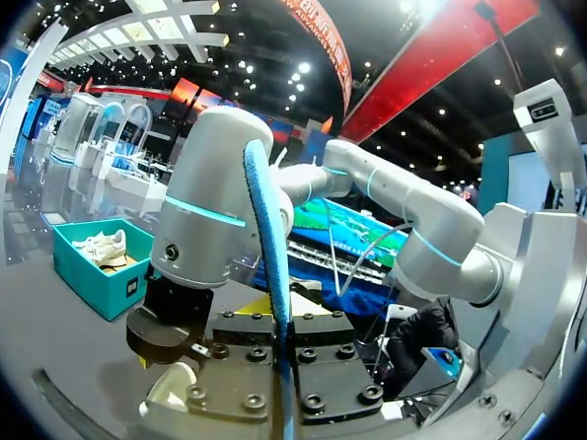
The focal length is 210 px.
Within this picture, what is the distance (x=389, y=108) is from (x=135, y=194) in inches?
248.26

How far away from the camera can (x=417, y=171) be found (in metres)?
5.888

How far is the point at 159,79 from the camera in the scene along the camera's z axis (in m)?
4.902

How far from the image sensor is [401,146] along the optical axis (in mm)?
5510

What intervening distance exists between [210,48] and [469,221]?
6578mm

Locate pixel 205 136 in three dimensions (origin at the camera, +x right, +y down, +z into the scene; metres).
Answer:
(-0.084, -0.080, 0.177)

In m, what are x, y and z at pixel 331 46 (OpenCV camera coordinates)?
(0.763, -3.405, 3.013)

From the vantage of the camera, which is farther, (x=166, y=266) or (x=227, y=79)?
(x=227, y=79)

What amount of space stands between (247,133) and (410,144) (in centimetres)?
652.3

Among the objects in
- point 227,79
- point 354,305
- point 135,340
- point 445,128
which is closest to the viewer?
point 135,340

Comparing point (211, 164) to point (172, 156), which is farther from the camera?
point (172, 156)

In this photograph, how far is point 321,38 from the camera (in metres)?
2.803

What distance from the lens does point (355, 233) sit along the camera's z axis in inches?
93.24

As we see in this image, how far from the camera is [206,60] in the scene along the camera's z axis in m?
4.338

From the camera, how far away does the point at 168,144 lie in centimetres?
536.8

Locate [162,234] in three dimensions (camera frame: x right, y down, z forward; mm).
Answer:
(-129, 14, 176)

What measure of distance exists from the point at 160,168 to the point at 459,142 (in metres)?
8.342

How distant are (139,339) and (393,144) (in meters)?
6.773

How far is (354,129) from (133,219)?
19.053ft

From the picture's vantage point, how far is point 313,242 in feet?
8.249

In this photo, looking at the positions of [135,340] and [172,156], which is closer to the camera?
[135,340]

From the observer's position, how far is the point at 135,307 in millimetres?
436

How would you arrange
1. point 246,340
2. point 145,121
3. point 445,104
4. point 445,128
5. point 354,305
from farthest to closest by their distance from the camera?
point 145,121
point 445,128
point 445,104
point 354,305
point 246,340
